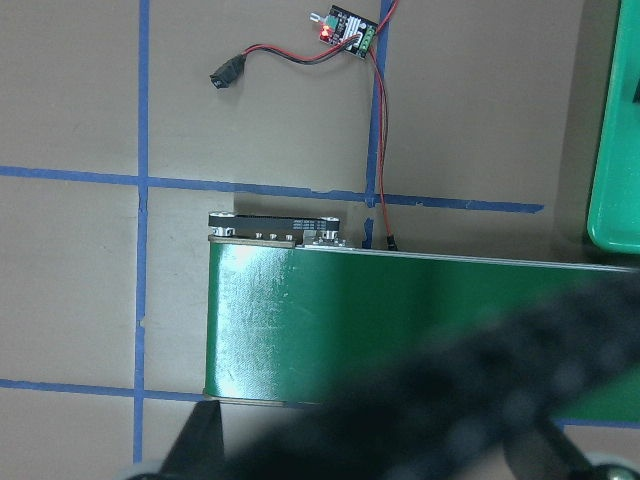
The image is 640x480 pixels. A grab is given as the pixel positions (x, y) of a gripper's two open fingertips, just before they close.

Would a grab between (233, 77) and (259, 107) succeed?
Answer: No

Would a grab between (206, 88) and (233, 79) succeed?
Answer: No

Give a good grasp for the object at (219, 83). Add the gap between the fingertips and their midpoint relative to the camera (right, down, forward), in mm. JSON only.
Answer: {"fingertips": [[218, 58], [245, 86]], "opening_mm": 38, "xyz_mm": [-92, -171, 468]}

